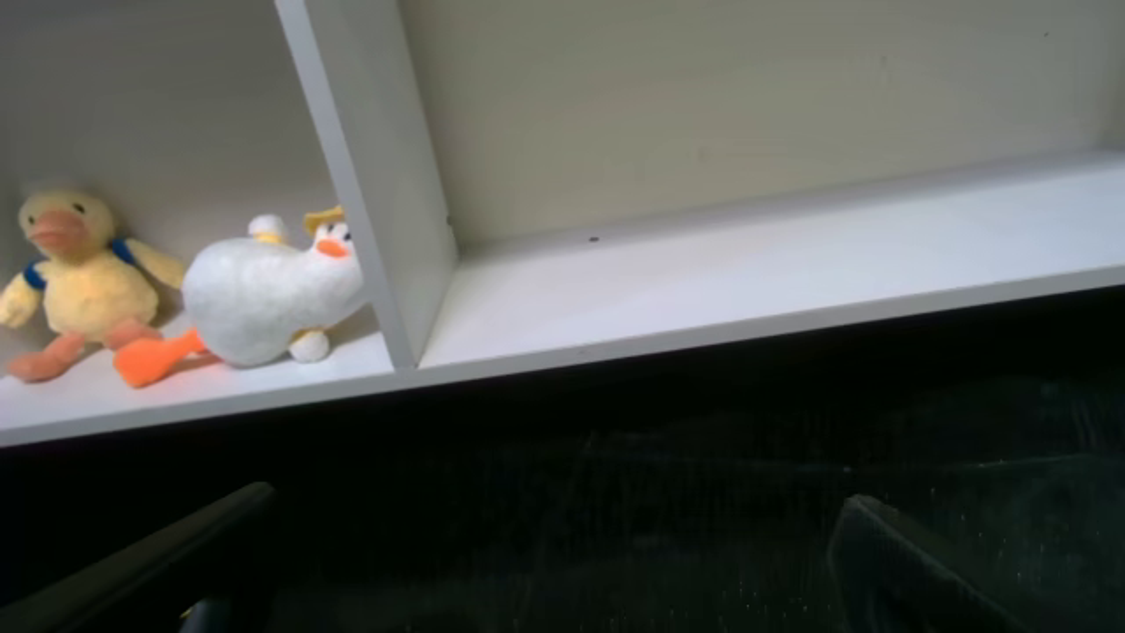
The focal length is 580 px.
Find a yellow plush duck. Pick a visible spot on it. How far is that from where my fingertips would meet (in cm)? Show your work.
Where the fingertips would meet: at (561, 499), depth ≈ 9.9 cm
Yellow plush duck: at (88, 283), depth ≈ 38.8 cm
Ahead = object depth − fingertip depth = 38.8 − 9.9 = 28.9 cm
Right of the fingertips ≈ -32.0 cm
Down from the fingertips ≈ -5.6 cm
Distance = √(ahead² + right² + down²) = √(28.9² + (-32.0)² + (-5.6)²) = 43.5 cm
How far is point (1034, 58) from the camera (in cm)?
43.0
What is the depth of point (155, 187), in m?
0.431
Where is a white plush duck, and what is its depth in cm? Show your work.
Position in the image: (271, 292)
Edge pixels: (226, 239), (244, 364)
Size in the image = √((244 − 226)² + (364 − 239)²) = 126 px
Physical size ≈ 7.4 cm
Distance from the camera = focal length × physical size ÷ size in the image = 580 × 7.4 ÷ 126 = 34.1 cm
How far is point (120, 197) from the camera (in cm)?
43.3
